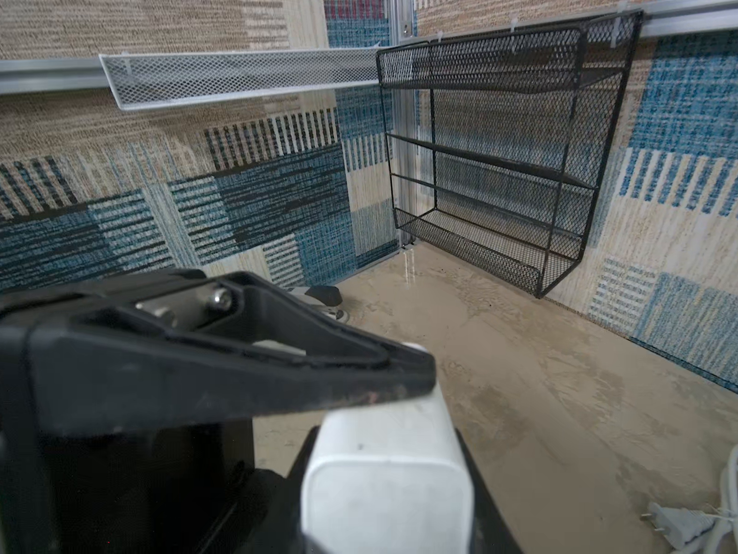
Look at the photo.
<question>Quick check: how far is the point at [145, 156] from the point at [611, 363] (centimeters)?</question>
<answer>73.2</answer>
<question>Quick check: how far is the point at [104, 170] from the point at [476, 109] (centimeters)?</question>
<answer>59.3</answer>
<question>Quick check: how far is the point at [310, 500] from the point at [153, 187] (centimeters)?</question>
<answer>56.6</answer>
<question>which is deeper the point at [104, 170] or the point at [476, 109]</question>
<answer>point at [476, 109]</answer>
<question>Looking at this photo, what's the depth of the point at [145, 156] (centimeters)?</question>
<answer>47.6</answer>
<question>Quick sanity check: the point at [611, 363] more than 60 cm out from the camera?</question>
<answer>no</answer>
